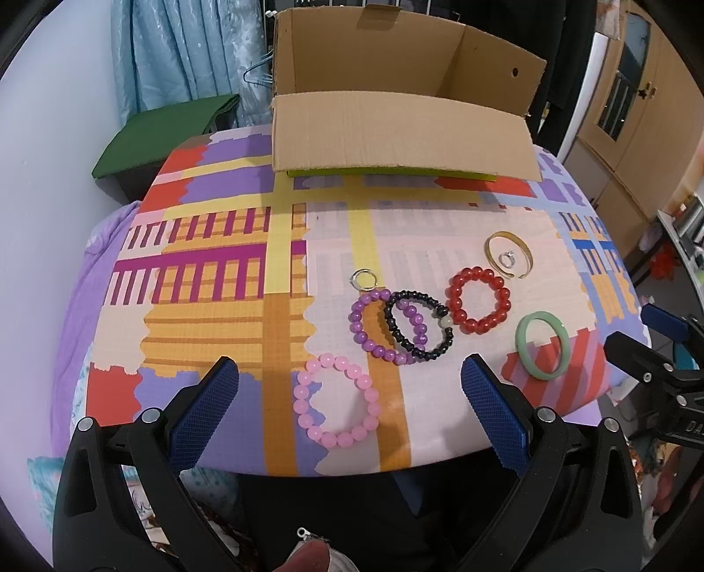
Operator: In this picture, how far from the camera is the spot at pixel (573, 342)? A rough figure will do.
Robot: Roughly 23 centimetres from the viewpoint.
Operator: Estimate the distance between the camera and the spot at pixel (174, 124). A rough figure will do.
Robot: 61 centimetres from the camera.
Operator: Of the spot at pixel (334, 431) and the spot at pixel (238, 251), which has the smaller depth?
Robot: The spot at pixel (334, 431) is closer.
Operator: What's the range from the camera to the spot at pixel (445, 272)? A rough figure will do.
Robot: Somewhere near 27 centimetres.
Operator: What is the distance between the camera and the spot at pixel (487, 144)? A rough figure will do.
Robot: Maybe 24 centimetres.
Operator: How far apart are the spot at pixel (238, 231) and the spot at pixel (573, 342) in real space, point to point? A rough figure will do.
Robot: roughly 41 centimetres
Operator: depth from camera for the spot at pixel (238, 231)
A rough figure will do.
Robot: It's 28 centimetres away.
